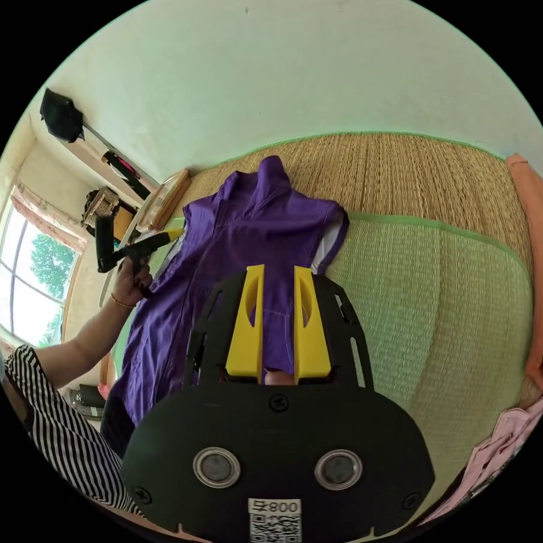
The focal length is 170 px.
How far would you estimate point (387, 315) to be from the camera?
0.558ft

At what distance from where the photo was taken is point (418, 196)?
19.2 centimetres

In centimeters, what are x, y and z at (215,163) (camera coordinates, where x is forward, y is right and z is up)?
(62.8, -24.8, 46.6)

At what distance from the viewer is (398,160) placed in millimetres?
229

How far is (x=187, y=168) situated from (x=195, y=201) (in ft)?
1.428

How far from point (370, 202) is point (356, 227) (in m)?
0.057

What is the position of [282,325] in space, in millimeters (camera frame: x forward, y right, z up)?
(228, 15, -75)

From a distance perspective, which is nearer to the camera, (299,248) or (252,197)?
(299,248)

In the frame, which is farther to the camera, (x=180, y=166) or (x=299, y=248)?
(x=180, y=166)

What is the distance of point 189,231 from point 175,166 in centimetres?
56.6

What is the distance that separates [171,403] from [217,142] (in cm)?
72.6

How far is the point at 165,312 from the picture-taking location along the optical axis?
0.383 meters

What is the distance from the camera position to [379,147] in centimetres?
26.1

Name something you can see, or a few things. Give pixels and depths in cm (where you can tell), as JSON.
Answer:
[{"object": "mat", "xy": [434, 298]}, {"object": "vest", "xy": [254, 231], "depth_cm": 29.5}]

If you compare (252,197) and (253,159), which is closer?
(252,197)

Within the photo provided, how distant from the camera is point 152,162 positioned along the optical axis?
0.719m

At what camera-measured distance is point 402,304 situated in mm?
164

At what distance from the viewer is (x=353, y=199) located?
252mm
